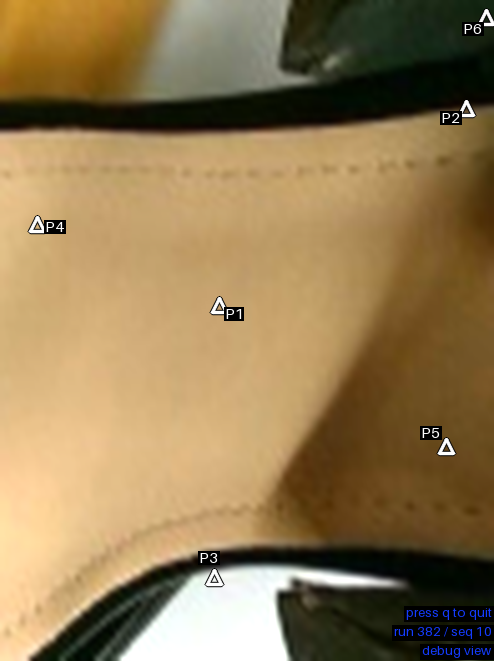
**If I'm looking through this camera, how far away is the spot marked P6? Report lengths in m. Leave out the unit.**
0.084

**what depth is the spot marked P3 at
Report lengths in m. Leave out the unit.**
0.170

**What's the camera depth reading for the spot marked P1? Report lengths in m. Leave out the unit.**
0.096

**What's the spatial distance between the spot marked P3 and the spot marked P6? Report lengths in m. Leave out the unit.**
0.108

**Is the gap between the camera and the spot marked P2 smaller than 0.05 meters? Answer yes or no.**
no

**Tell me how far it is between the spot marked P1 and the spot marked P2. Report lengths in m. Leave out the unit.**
0.026

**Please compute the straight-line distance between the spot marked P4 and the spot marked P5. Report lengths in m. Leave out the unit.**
0.043

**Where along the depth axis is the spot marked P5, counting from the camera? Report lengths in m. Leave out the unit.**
0.087

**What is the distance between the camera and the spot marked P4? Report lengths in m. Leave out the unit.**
0.103

